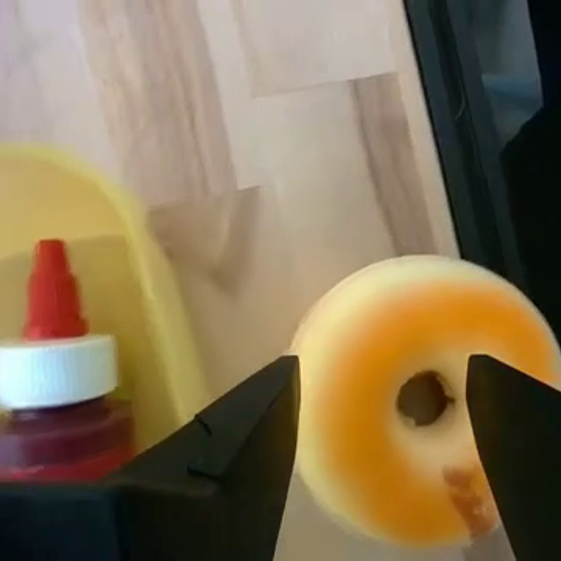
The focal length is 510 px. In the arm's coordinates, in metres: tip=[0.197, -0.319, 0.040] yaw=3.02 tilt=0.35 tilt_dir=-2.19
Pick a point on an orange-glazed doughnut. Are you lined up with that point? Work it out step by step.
Orange-glazed doughnut: at (423, 396)
Spot straight below the gripper: (368, 358)
Error right in the picture ≈ 0.017 m
Error up in the picture ≈ -0.012 m
Picture right, in the arm's axes = (cos(yaw), sin(yaw)) = (cos(3.02), sin(3.02)) = (-0.993, 0.121)
Picture up, in the arm's axes = (-sin(yaw), cos(yaw)) = (-0.121, -0.993)
Move = error right * picture right + error up * picture up = 0.017 * (-0.993, 0.121) + (-0.012) * (-0.121, -0.993) = (-0.015, 0.014) m
Target = tip + move = (0.197, -0.319) + (-0.015, 0.014) = (0.182, -0.305) m
Distance to move = sqrt((-0.015)^2 + 0.014^2) = 0.021 m
Lined up (within 0.02 m)? 0.021 >= 0.02, so no
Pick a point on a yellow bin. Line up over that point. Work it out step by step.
Yellow bin: at (173, 289)
Spot straight below the gripper: (368, 358)
Error right in the picture ≈ -0.051 m
Error up in the picture ≈ 0.017 m
Picture right, in the arm's axes = (cos(yaw), sin(yaw)) = (cos(3.02), sin(3.02)) = (-0.993, 0.121)
Picture up, in the arm's axes = (-sin(yaw), cos(yaw)) = (-0.121, -0.993)
Move = error right * picture right + error up * picture up = -0.051 * (-0.993, 0.121) + 0.017 * (-0.121, -0.993) = (0.049, -0.023) m
Target = tip + move = (0.197, -0.319) + (0.049, -0.023) = (0.246, -0.342) m
Distance to move = sqrt(0.049^2 + (-0.023)^2) = 0.054 m
Already lined up (within 0.02 m)? 0.054 >= 0.02, so no
